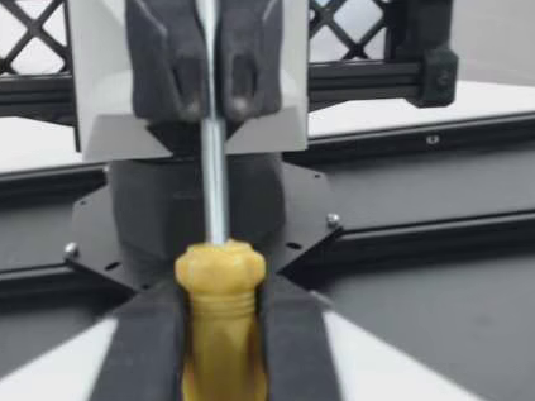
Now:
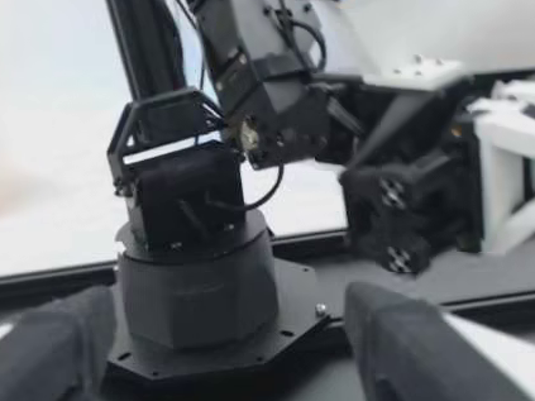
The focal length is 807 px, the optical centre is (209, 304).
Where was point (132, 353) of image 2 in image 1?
[121, 263]
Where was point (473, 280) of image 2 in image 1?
[501, 193]
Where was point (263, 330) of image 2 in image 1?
[268, 241]
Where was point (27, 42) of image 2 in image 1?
out of view
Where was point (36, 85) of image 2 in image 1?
out of view
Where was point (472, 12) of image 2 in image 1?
out of view
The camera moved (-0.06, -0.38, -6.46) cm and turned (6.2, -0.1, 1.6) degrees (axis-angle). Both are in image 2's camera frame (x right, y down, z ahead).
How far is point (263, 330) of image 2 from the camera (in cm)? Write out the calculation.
Match in image 1: (268, 241)
Lens distortion: small
With the camera's turn undone = (268, 241) rotated by (-6.2, 0.1, -1.6) degrees = (269, 327)
Disparity in x = 269 − 263 = 6 px, too small to triangulate
Depth by eye ≈ 65.5 cm
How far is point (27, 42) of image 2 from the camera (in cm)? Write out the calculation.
Match in image 1: out of view, so can't triangulate
Depth by eye ≈ 78.3 cm
